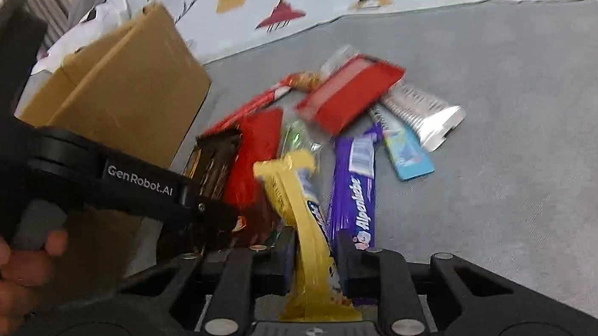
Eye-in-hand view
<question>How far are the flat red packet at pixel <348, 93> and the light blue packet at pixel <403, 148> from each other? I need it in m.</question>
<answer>About 0.063 m.</answer>
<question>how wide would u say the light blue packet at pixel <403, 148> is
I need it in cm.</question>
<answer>That'd be about 2.3 cm.</answer>
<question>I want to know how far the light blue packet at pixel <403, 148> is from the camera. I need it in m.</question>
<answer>It's 0.208 m away.</answer>
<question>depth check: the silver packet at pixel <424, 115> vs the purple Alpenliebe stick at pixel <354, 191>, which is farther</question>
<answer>The silver packet is more distant.</answer>
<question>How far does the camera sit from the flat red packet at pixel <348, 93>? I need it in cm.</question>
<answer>It's about 23.9 cm away.</answer>
